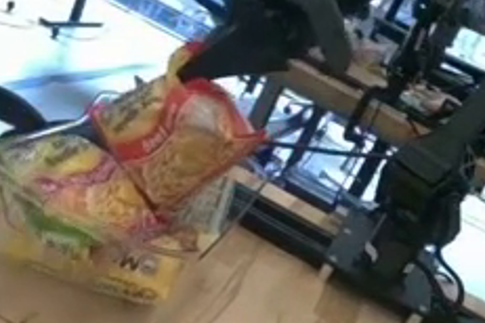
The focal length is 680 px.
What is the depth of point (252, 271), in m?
0.681
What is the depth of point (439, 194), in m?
0.693
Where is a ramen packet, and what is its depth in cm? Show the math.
Position in the image: (177, 135)
Edges: (143, 83), (213, 178)
Apparent size = sqrt((213 - 143)^2 + (178 - 83)^2) = 118 px
Real size ≈ 8.8 cm
Distance = focal length * real size / apparent size = 680 * 8.8 / 118 = 50.7 cm
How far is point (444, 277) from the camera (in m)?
0.794
